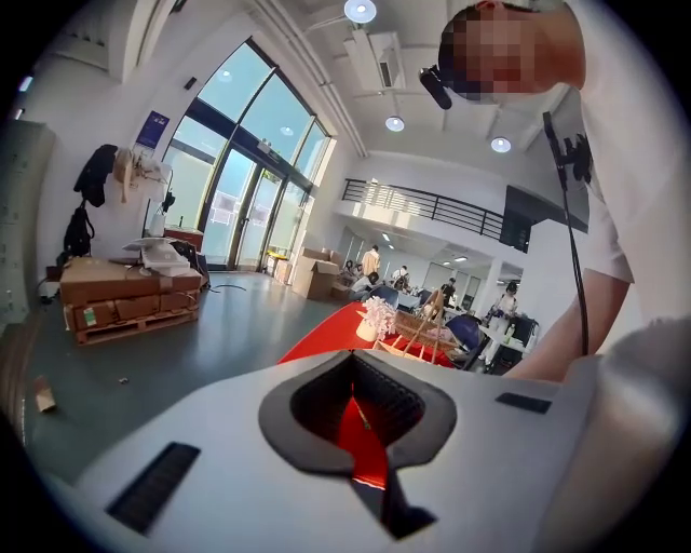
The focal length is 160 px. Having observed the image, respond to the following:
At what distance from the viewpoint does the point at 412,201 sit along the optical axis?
4485 millimetres

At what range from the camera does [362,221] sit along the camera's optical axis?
5283mm

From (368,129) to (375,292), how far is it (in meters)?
5.648

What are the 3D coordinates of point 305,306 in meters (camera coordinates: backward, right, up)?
(-2.766, -0.734, -0.553)

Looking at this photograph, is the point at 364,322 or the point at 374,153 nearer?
the point at 364,322

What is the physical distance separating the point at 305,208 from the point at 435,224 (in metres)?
3.621

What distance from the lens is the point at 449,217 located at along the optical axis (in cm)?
411.3

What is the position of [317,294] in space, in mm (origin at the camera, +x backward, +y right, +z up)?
(-3348, -608, -413)

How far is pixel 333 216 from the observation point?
5.106m

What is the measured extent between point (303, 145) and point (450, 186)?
421.5 cm

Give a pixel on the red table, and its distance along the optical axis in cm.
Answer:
(321, 338), 60.4 cm

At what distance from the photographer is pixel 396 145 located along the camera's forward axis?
4248 millimetres

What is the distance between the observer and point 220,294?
1.988 meters

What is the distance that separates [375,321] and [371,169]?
5574 millimetres

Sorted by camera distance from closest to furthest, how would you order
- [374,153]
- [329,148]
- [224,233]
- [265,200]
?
[224,233] → [265,200] → [329,148] → [374,153]

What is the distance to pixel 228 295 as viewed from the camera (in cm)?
206.3

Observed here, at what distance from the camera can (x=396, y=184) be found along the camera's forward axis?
4.579m

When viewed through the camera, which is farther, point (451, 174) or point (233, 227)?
point (451, 174)
